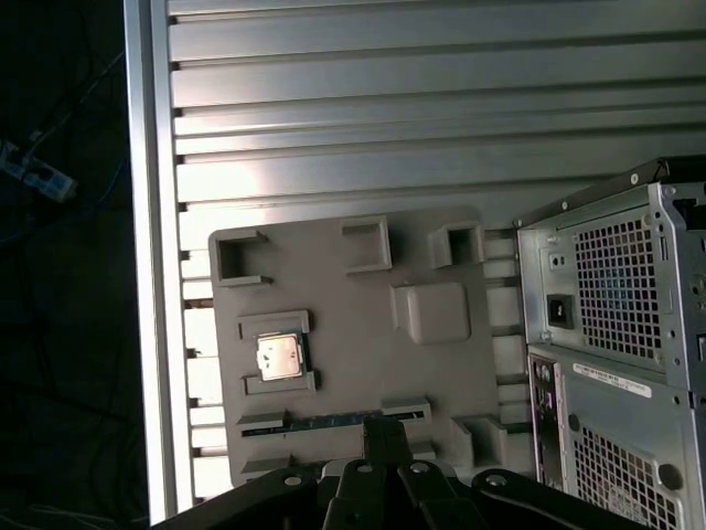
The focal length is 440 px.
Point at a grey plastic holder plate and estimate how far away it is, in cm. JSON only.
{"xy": [393, 328], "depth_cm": 34.9}
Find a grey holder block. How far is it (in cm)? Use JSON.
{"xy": [457, 242], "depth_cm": 34.3}
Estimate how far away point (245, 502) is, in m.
0.094
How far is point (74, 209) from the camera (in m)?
1.172
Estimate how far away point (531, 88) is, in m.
0.366
